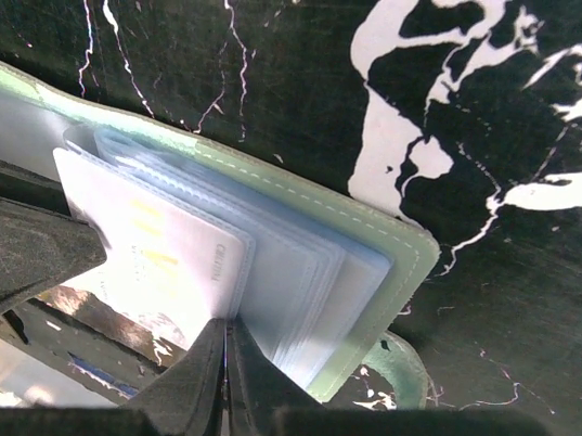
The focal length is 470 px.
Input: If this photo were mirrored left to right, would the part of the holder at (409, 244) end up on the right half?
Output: no
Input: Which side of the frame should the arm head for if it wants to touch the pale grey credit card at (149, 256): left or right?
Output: left
